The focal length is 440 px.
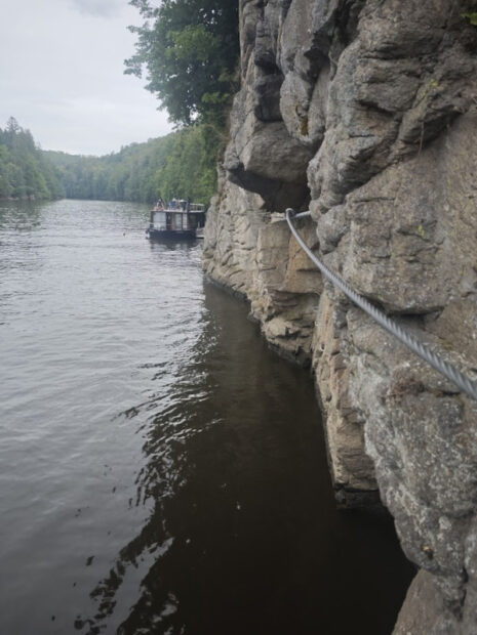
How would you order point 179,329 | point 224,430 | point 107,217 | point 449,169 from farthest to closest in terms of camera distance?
point 107,217, point 179,329, point 224,430, point 449,169

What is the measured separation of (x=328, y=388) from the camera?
306 inches

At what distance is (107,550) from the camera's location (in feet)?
19.7

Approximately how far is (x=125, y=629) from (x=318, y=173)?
18.4 feet

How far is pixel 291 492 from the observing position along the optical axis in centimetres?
713

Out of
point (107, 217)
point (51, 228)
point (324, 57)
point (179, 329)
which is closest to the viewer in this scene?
point (324, 57)

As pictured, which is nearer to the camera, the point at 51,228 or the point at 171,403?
the point at 171,403

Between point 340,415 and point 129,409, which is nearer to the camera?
point 340,415

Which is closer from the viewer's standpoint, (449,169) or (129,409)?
(449,169)

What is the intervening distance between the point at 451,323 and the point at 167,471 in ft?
19.2

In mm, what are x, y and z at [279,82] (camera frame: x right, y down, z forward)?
(814, -4671, 8742)

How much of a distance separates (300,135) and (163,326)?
9.98 metres

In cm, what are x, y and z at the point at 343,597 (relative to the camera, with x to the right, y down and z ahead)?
(127, 339, 533)

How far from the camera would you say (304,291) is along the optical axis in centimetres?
1136

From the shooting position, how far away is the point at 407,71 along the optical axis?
340 centimetres

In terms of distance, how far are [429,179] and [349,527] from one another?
200 inches

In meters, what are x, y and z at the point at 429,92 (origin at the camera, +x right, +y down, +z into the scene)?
(1.40, -1.66, 3.24)

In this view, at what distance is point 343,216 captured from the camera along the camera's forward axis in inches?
173

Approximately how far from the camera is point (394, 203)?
3598mm

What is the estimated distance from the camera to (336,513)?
6.65 meters

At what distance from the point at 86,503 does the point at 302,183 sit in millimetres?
7875

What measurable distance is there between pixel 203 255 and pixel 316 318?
14458 millimetres

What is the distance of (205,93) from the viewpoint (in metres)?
18.2
